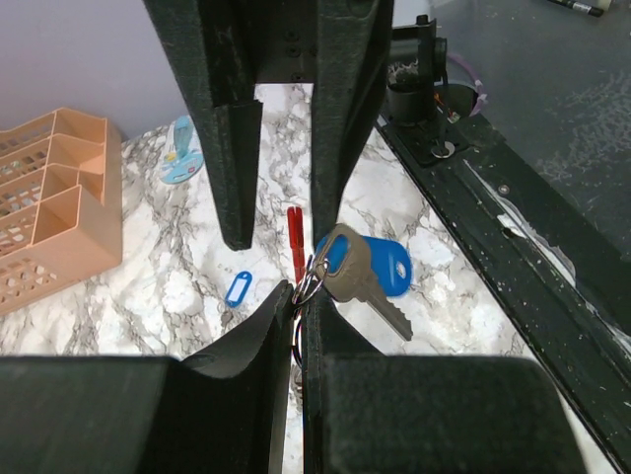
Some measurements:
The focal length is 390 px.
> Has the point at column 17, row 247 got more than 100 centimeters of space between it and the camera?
No.
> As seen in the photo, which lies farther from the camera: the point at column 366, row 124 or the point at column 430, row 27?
Given the point at column 366, row 124 and the point at column 430, row 27, the farther one from the lens is the point at column 430, row 27.
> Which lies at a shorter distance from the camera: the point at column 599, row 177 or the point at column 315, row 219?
In the depth comparison of the point at column 599, row 177 and the point at column 315, row 219, the closer one is the point at column 315, row 219.
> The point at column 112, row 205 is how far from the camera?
The distance between the camera and the point at column 112, row 205 comes out to 58.7 centimeters.
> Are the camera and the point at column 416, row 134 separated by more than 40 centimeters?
Yes.
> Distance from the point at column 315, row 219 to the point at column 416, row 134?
The distance from the point at column 416, row 134 to the point at column 315, row 219 is 45.3 centimeters.
